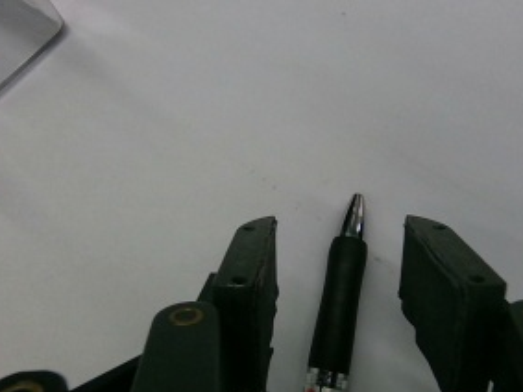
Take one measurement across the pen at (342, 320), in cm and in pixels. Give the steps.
Physical span ≈ 1.1 cm
Edge pixels: (317, 316), (356, 323)
Span in pixels = √((356 - 317)² + (323 - 316)²) = 40 px
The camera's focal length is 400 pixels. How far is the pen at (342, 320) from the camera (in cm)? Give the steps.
Distance from the camera = focal length × physical span / span in pixels = 400 × 1.1 / 40 = 11.0 cm
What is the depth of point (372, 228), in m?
0.131
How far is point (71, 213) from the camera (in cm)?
13.7
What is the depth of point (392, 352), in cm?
11.7
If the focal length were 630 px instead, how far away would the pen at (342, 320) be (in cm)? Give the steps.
Distance from the camera = focal length × physical span / span in pixels = 630 × 1.1 / 40 = 17.3 cm
